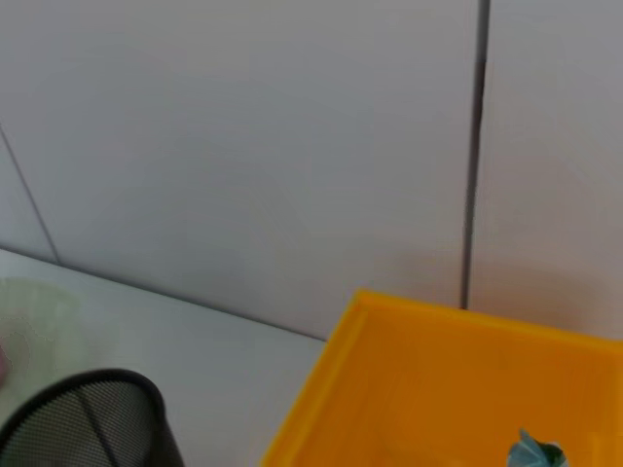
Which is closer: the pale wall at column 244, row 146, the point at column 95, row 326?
The pale wall at column 244, row 146.
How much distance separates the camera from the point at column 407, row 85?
About 30.0 centimeters.
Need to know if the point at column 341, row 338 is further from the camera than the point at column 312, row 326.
No.
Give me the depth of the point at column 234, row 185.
About 40.4 centimeters.
